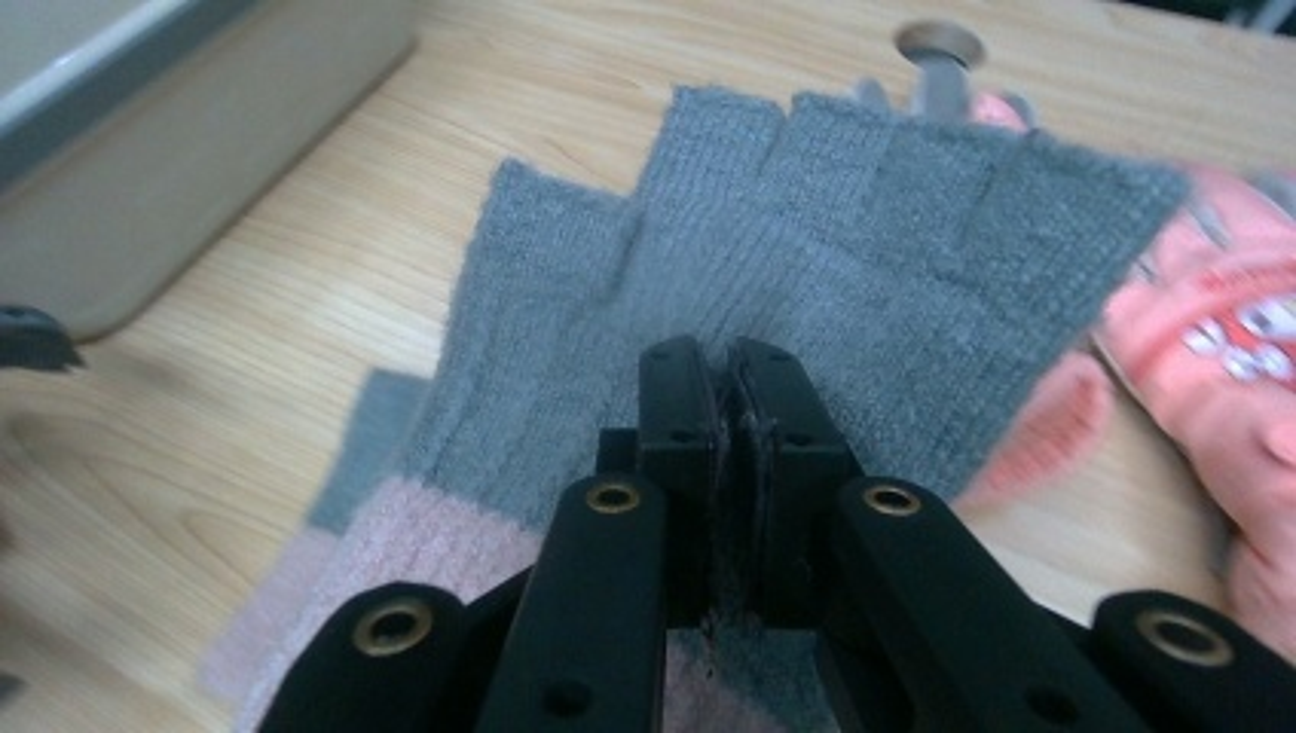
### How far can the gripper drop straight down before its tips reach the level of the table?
0.126 m

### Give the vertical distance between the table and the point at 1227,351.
0.034 m

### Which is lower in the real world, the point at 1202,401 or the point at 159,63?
the point at 1202,401

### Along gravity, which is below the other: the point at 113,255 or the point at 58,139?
the point at 113,255

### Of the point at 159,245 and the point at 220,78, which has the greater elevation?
the point at 220,78

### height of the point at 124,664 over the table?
0.000 m

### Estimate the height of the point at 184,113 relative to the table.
0.058 m

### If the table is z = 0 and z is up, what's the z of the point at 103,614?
0.000 m

